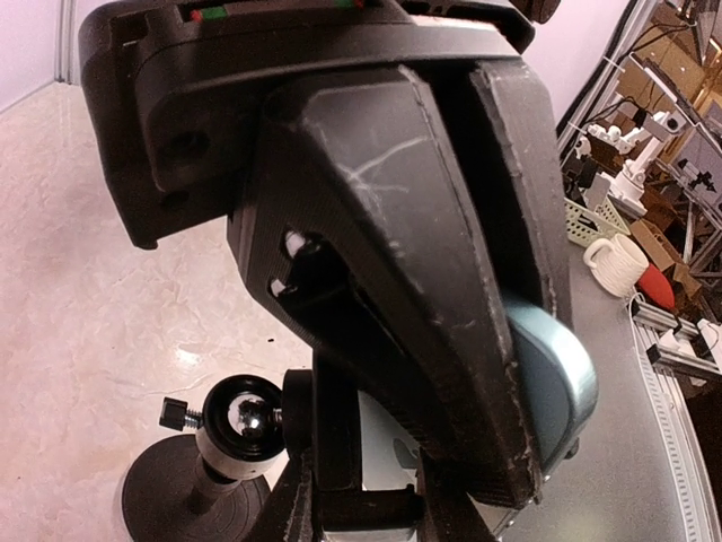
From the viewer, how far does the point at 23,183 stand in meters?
0.380

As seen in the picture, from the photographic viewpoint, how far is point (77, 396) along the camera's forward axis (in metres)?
0.259

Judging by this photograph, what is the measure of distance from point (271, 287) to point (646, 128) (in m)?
0.858

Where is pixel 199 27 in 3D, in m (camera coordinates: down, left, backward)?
(-0.032, 0.021, -0.043)

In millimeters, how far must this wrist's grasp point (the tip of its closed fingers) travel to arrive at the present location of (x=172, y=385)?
267

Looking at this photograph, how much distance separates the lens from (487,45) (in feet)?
0.201

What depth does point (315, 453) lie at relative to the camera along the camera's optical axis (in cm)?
8.5

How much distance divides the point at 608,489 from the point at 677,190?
402.2 cm

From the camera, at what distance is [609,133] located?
3.289ft

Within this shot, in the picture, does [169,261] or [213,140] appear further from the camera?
[169,261]

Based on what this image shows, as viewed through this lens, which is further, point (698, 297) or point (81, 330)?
point (698, 297)

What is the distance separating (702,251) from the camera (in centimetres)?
244.6

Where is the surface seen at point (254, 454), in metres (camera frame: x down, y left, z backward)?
(0.071, 0.042, -0.141)

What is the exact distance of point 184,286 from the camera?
37.6cm

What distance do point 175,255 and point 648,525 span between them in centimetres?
64.5

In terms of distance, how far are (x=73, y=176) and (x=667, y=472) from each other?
90.7cm

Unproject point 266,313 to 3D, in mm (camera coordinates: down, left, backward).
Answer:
(42, 95, -390)

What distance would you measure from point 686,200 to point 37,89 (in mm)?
4443

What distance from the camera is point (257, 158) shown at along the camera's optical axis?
53 mm

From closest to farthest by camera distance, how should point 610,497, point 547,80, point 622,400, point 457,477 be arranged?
point 457,477 < point 610,497 < point 622,400 < point 547,80

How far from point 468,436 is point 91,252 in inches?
16.96

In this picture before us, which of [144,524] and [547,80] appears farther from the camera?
[547,80]

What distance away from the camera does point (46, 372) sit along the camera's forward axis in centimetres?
25.9

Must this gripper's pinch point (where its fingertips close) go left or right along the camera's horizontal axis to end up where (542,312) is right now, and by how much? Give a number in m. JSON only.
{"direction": "right", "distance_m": 0.026}

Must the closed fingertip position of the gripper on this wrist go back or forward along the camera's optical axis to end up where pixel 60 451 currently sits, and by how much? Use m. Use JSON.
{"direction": "forward", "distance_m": 0.129}

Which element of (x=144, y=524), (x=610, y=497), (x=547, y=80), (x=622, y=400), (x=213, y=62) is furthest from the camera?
(x=547, y=80)

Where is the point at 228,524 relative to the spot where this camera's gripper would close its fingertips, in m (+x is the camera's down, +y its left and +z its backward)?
(0.130, 0.097, -0.141)
